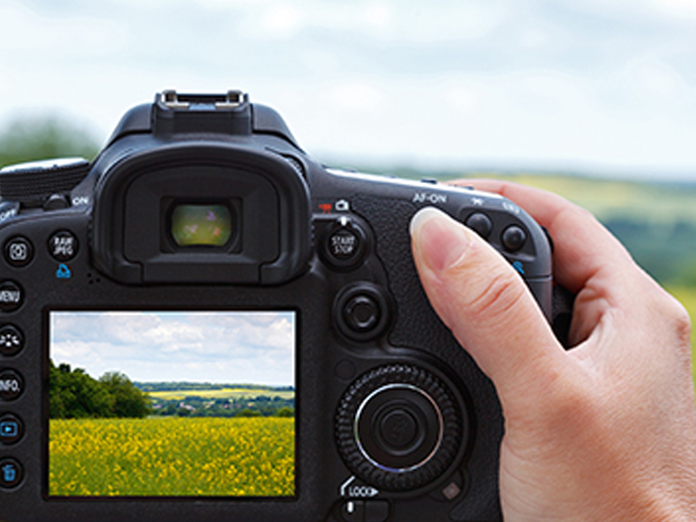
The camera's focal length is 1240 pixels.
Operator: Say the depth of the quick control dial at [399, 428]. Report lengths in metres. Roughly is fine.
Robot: 0.31 metres
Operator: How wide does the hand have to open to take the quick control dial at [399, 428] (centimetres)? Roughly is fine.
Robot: 3 centimetres
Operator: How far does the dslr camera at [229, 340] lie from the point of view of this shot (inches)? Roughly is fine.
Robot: 12 inches
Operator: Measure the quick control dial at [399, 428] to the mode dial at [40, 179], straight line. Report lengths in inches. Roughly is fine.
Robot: 4 inches
